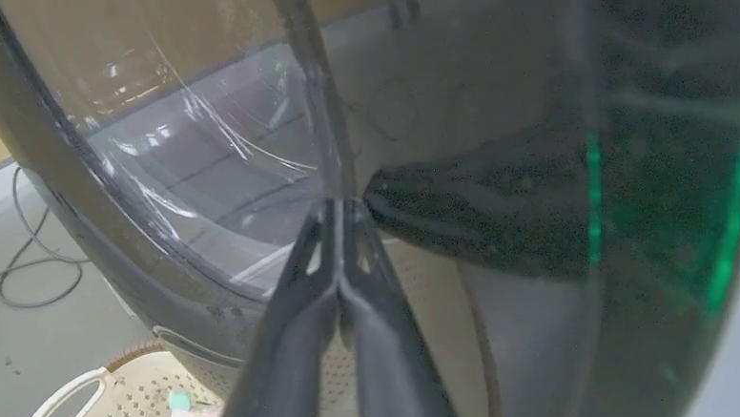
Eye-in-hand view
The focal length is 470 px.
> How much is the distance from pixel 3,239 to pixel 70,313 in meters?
0.306
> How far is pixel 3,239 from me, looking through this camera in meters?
0.866
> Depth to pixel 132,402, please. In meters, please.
0.489
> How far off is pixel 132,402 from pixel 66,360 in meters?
0.253
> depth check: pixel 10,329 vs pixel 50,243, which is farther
pixel 50,243
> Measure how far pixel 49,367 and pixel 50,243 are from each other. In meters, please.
0.298
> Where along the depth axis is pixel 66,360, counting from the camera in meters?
0.655
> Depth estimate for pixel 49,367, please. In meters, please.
0.647
